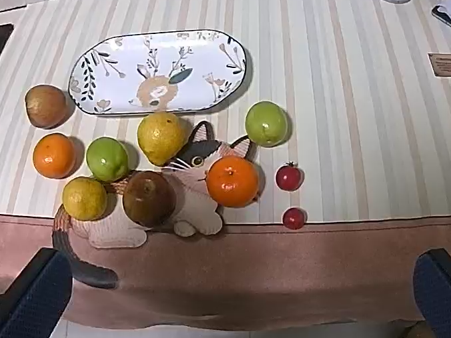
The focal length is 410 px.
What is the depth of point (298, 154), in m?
0.538
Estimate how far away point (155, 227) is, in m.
0.499
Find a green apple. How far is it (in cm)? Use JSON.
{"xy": [265, 121], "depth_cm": 52.0}
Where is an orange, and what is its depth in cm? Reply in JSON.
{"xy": [231, 179], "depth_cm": 48.0}
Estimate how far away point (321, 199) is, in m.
0.502
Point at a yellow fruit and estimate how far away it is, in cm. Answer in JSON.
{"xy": [161, 133], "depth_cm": 51.0}
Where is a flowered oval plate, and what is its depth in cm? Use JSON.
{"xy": [187, 70], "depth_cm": 62.3}
